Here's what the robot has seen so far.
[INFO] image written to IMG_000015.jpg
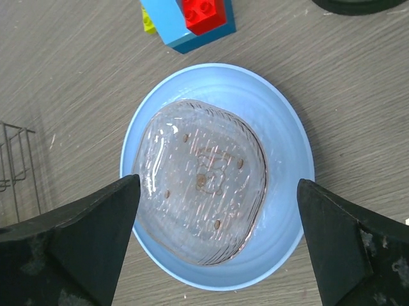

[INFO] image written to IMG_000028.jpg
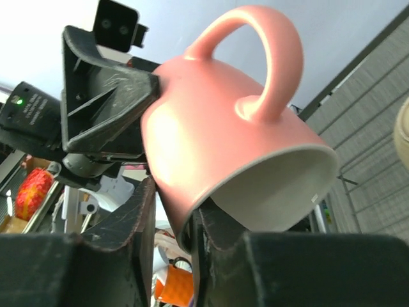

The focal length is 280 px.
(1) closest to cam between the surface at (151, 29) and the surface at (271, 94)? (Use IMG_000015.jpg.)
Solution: The surface at (271, 94)
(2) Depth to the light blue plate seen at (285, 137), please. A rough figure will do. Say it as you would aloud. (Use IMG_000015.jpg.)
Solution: Two hundred sixteen millimetres
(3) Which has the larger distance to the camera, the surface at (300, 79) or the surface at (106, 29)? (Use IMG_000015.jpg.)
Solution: The surface at (106, 29)
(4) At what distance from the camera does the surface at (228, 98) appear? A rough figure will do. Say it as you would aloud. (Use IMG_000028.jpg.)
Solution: One hundred twenty-four millimetres
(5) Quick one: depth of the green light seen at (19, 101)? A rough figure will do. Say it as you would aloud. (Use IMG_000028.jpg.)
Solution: Two hundred forty-seven millimetres
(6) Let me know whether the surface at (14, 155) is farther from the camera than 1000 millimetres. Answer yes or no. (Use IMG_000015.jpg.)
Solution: No
